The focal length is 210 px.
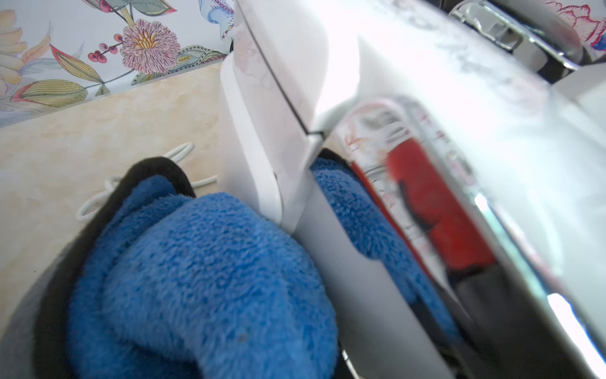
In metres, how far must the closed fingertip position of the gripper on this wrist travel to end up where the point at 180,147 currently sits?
0.289

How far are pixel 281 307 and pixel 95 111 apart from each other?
0.403 meters

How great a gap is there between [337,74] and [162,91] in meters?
0.390

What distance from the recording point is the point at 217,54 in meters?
0.435

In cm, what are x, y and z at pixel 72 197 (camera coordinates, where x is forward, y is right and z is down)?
(24.4, -26.3, 1.3)

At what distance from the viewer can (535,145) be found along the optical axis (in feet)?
0.174

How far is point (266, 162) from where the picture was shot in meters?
0.075

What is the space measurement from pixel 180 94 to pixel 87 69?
121 millimetres

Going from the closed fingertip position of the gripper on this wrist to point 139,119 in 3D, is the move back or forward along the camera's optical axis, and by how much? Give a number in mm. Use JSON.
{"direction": "forward", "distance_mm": 217}

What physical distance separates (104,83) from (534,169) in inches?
19.07

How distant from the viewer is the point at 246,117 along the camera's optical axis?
87mm

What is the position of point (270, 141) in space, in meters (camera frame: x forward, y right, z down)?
(0.073, -0.010, -0.014)

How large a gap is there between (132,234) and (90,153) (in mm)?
309

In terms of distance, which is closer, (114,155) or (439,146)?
(439,146)

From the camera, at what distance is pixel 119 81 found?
34.8cm

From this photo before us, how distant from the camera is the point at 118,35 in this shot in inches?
12.11

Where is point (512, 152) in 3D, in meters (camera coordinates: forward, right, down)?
(0.051, 0.051, -0.007)

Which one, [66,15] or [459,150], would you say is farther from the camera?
[66,15]

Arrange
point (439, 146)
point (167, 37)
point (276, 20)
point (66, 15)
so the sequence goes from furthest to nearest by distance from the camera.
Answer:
point (167, 37) > point (66, 15) > point (276, 20) > point (439, 146)

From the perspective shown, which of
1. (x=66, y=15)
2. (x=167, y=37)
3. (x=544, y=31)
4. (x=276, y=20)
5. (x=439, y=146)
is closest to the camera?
(x=439, y=146)

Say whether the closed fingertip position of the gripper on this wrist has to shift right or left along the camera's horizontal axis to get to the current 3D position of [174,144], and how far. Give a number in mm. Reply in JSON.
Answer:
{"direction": "left", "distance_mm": 181}

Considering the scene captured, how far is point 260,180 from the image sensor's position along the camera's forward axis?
0.072 meters

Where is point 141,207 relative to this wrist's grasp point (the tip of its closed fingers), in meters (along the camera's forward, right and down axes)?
(-0.027, -0.051, -0.044)

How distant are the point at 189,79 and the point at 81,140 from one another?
0.176 m

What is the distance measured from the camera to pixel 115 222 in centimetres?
6.4

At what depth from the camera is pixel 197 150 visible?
0.308 meters

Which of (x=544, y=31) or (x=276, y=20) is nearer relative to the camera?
(x=276, y=20)
